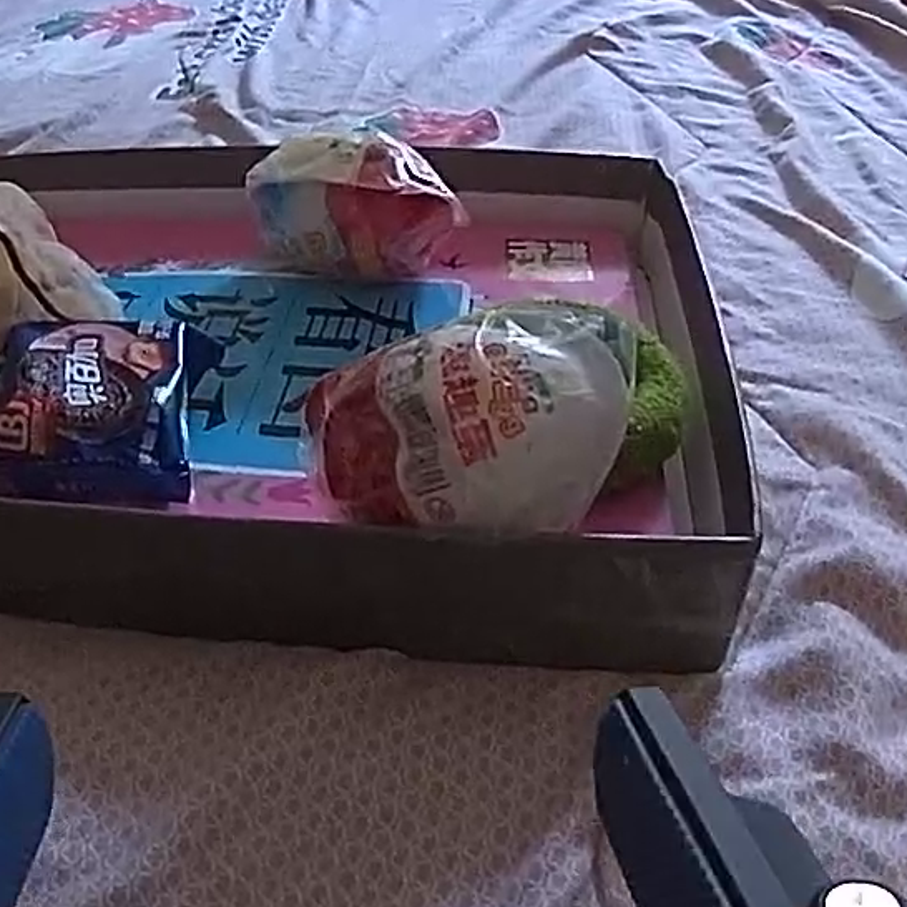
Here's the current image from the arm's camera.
> What's the snack packet @ (344, 198)'s width (meters)? Roughly is fine.
0.05 m
> How far does the snack packet @ (344, 198) extend at its longest (meters)? Roughly is fine.
0.07 m
